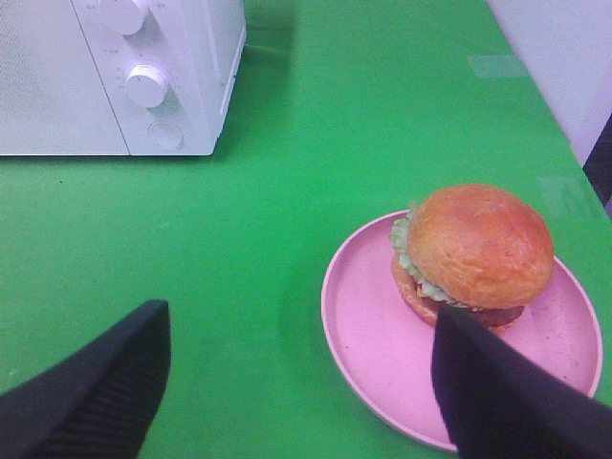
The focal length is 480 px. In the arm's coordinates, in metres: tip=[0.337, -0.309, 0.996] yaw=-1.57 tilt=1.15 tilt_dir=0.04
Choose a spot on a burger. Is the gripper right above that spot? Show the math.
Burger: at (474, 250)
Where the gripper would land: below the picture
Gap right in the picture ~ 0.100 m
Gap up in the picture ~ 0.155 m
Picture right, in the arm's axes = (cos(yaw), sin(yaw)) = (cos(-1.57), sin(-1.57)) = (0.001, -1.000)
Picture up, in the arm's axes = (-sin(yaw), cos(yaw)) = (1.000, 0.001)
Move = gap right * picture right + gap up * picture up = 0.100 * (0.001, -1.000) + 0.155 * (1.000, 0.001) = (0.155, -0.100) m
New position = tip + move = (0.337, -0.309) + (0.155, -0.100) = (0.492, -0.409) m
Distance to move = sqrt(0.155**2 + (-0.100)**2) = 0.184 m
Lined up (within 0.02 m)? 0.184 >= 0.02, so no
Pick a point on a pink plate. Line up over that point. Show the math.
Pink plate: at (373, 345)
Where the gripper would land: below the picture
Gap right in the picture ~ 0.033 m
Gap up in the picture ~ 0.138 m
Picture right, in the arm's axes = (cos(yaw), sin(yaw)) = (cos(-1.57), sin(-1.57)) = (0.001, -1.000)
Picture up, in the arm's axes = (-sin(yaw), cos(yaw)) = (1.000, 0.001)
Move = gap right * picture right + gap up * picture up = 0.033 * (0.001, -1.000) + 0.138 * (1.000, 0.001) = (0.138, -0.033) m
New position = tip + move = (0.337, -0.309) + (0.138, -0.033) = (0.475, -0.342) m
Distance to move = sqrt(0.138**2 + (-0.033)**2) = 0.142 m
Lined up already (within 0.02 m)? 0.142 >= 0.02, so no
